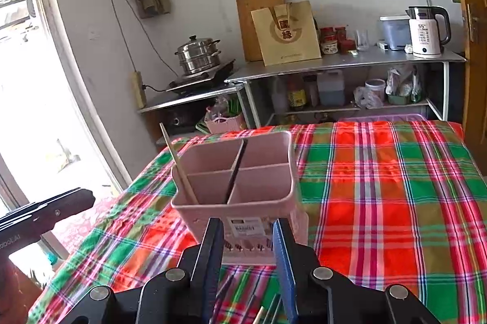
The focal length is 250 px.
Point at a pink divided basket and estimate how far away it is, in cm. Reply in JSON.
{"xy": [246, 232], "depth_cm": 28.7}
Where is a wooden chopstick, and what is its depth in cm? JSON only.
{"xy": [178, 168], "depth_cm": 31.6}
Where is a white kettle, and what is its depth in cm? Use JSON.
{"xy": [424, 27], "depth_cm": 76.1}
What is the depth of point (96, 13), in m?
1.108
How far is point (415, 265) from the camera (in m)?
0.231
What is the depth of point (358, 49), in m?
1.191
